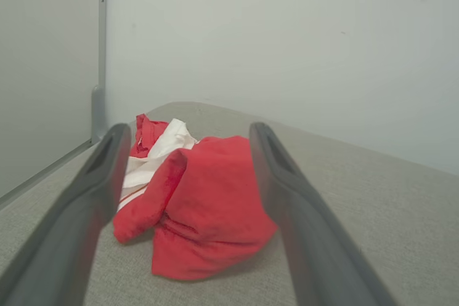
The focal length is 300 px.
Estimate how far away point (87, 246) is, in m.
0.070
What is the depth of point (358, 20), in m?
0.590
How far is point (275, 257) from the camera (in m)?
0.267
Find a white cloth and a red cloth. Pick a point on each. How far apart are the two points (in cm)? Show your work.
White cloth: at (175, 138), depth ≈ 32.8 cm
Red cloth: at (200, 205), depth ≈ 23.4 cm
Gap in the image plane ≈ 5.2 cm
Depth gap = 32.8 − 23.4 = 9.4 cm
Distance = √(gap in the image plane² + depth gap²) = √(5.2² + 9.4²) = 10.7 cm
